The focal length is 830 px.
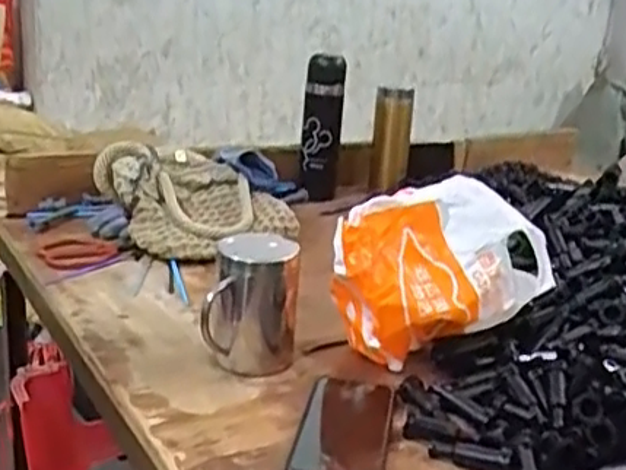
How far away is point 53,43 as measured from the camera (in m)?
2.267

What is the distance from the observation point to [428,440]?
0.683 meters

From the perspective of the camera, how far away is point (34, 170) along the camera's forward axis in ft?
3.561

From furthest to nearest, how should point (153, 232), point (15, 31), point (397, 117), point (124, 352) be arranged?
1. point (15, 31)
2. point (397, 117)
3. point (153, 232)
4. point (124, 352)

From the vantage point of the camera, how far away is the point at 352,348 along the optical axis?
2.722 feet

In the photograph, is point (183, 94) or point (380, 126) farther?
point (183, 94)

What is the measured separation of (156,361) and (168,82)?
6.862 ft

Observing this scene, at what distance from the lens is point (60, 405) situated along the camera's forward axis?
3.824 feet

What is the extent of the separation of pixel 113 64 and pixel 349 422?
1924mm

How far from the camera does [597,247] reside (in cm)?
102.5

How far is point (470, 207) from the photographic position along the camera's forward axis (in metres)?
0.805

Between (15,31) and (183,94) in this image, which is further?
(183,94)

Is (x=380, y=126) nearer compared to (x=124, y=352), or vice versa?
(x=124, y=352)

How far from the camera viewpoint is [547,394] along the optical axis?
0.708m

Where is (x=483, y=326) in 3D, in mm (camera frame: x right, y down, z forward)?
(162, 87, 790)

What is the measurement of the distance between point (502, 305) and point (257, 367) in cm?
24.0

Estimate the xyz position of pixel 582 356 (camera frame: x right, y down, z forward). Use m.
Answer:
(0.239, 0.108, 0.738)

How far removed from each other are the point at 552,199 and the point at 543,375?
48.4cm

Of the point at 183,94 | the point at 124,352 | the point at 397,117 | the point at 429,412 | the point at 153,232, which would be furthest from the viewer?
the point at 183,94

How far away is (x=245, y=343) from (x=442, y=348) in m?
0.197

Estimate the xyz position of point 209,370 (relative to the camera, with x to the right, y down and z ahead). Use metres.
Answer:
(-0.098, 0.128, 0.779)

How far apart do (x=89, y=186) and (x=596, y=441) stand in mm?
781

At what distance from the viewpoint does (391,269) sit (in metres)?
0.757
